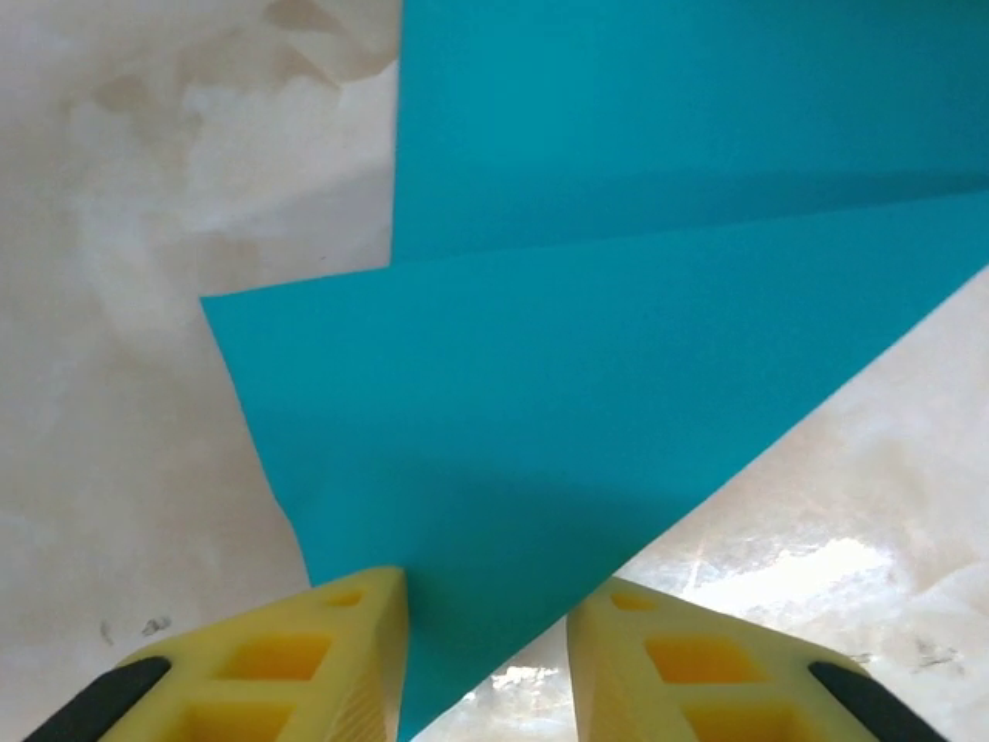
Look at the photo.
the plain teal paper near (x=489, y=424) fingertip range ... 3 centimetres
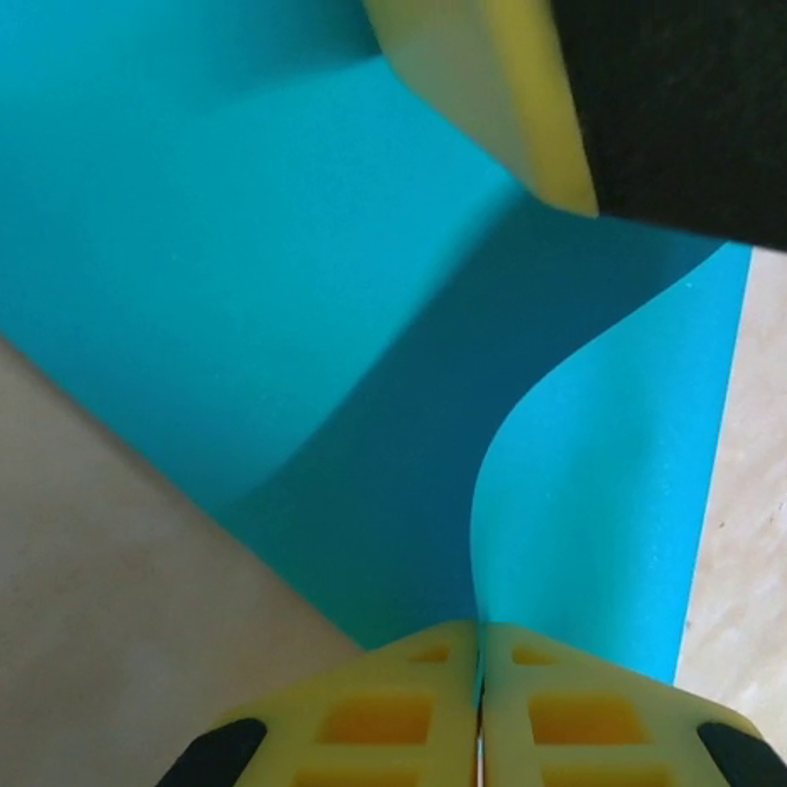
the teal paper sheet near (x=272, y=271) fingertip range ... 6 centimetres
